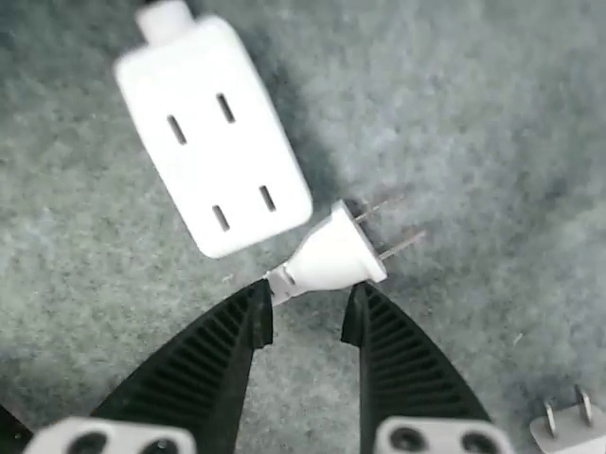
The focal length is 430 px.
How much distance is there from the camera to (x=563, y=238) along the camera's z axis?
0.434 ft

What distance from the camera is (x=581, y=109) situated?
11.8 cm

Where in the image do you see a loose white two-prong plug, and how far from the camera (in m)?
(333,256), 0.126 m

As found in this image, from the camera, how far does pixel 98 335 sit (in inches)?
5.65

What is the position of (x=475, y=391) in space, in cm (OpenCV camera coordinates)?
(6.3, 6.0, 15.4)

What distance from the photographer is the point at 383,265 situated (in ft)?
0.444

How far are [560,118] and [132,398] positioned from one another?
0.416 ft

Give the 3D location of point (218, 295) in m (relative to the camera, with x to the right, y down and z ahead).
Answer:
(-0.026, 0.024, 0.139)

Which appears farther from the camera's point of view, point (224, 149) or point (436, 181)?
point (436, 181)

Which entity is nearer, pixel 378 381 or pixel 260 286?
pixel 378 381

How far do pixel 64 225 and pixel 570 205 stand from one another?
0.495 ft

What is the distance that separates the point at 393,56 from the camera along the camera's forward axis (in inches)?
4.45

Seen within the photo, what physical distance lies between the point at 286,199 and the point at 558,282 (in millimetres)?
95

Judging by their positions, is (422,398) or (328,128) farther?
(328,128)

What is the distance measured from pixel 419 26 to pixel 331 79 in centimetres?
2.6

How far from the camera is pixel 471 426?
75 mm

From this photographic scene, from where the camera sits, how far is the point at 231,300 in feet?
0.382

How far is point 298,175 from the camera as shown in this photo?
10.5 cm
